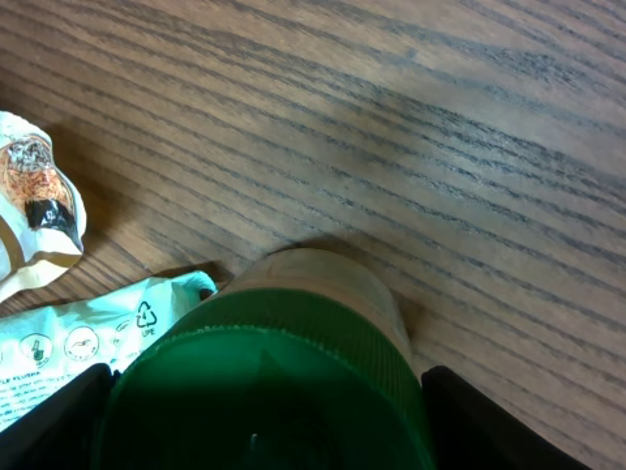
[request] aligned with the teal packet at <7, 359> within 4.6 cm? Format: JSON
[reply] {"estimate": false}
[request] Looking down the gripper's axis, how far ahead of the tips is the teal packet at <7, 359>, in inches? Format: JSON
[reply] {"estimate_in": 2.0}
